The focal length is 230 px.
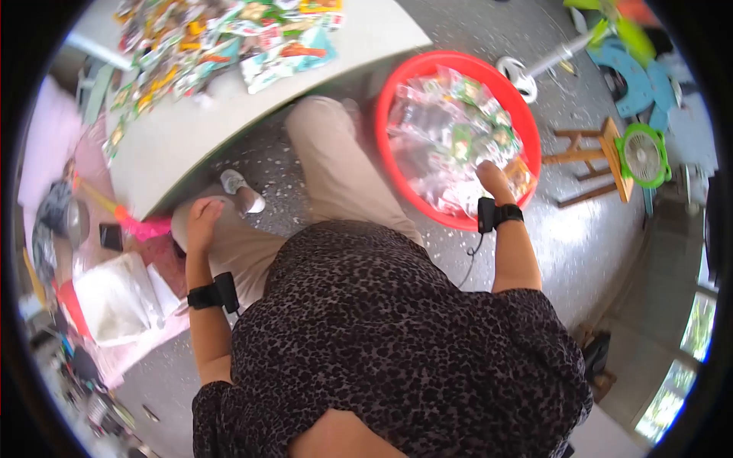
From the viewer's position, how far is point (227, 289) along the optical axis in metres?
0.348

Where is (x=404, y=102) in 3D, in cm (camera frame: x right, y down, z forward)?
(11.9, -40.7, 66.3)

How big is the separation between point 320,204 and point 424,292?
29.5cm

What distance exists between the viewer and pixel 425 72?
0.665 m

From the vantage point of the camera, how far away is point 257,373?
168 millimetres

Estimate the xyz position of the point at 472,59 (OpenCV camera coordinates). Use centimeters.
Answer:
(37.7, -61.1, 60.8)

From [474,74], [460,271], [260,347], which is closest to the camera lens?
[260,347]

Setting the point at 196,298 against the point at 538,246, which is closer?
the point at 196,298

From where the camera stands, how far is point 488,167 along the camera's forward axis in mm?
448

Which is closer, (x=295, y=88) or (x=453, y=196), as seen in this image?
(x=295, y=88)

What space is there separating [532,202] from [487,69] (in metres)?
0.638

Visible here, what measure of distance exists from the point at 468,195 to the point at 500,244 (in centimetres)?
35.4

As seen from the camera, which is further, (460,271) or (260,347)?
(460,271)

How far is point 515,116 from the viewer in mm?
692

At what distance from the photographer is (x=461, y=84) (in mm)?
662

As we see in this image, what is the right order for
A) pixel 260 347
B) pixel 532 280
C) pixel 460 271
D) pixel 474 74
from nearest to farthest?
pixel 260 347, pixel 532 280, pixel 474 74, pixel 460 271

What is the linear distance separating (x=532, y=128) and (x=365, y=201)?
0.764 metres

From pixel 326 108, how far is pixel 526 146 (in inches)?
29.92

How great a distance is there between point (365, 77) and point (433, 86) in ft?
0.877

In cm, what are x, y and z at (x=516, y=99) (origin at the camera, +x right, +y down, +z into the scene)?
(56.5, -49.4, 64.7)

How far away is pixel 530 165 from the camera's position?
70.1 cm

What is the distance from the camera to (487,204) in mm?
407

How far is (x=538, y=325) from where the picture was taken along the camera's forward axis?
0.465ft
